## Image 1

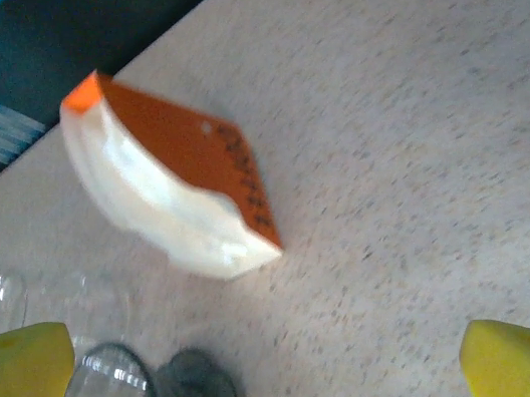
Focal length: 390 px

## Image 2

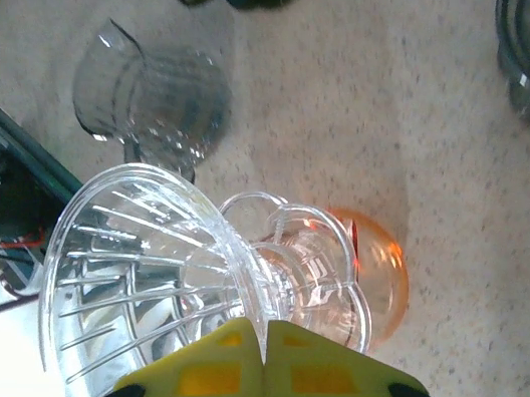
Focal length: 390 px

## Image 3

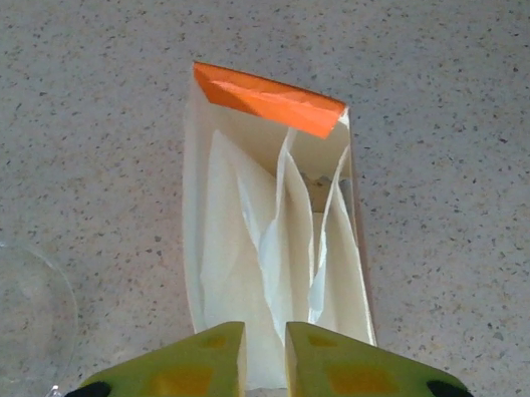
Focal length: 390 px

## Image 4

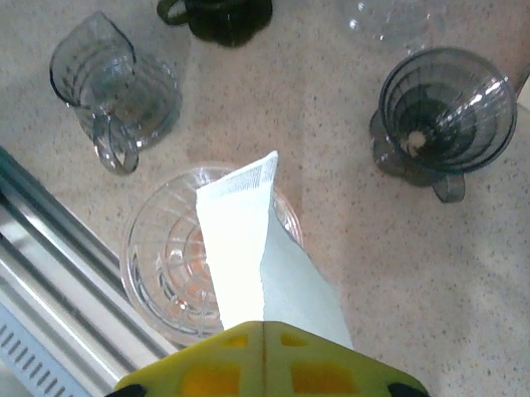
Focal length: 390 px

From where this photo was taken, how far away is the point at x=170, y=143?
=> 41.0 centimetres.
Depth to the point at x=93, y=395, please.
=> 37.6 centimetres.
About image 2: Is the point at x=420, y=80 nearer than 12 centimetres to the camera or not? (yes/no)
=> No.
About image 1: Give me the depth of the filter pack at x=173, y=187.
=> 23.6 centimetres.
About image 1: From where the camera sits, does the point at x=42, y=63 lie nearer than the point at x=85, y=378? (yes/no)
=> No.
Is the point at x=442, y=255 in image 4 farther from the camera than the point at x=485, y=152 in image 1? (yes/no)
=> Yes.
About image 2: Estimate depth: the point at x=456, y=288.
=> 25.7 centimetres.
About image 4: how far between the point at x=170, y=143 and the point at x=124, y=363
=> 22.3 centimetres.
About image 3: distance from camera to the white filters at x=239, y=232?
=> 12.8 centimetres.
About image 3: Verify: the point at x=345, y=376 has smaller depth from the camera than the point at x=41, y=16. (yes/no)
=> Yes.
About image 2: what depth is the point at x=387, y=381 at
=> 6.3 centimetres.
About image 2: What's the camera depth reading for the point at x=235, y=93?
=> 34.0 centimetres.
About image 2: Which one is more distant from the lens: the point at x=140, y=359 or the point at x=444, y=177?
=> The point at x=444, y=177.
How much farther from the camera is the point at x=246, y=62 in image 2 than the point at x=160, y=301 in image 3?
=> 9.8 centimetres.
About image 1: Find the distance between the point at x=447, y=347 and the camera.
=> 21.0 centimetres.
